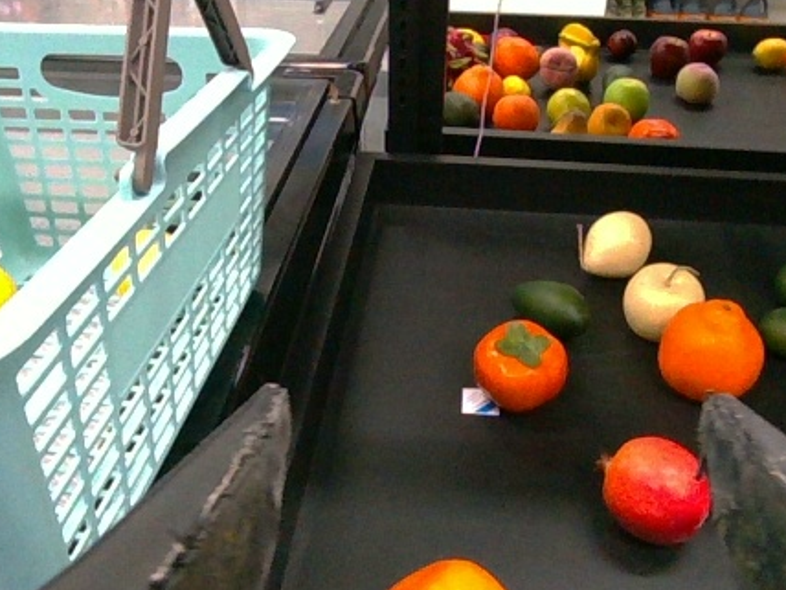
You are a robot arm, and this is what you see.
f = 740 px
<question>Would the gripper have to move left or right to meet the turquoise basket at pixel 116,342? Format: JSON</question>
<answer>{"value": "left"}</answer>
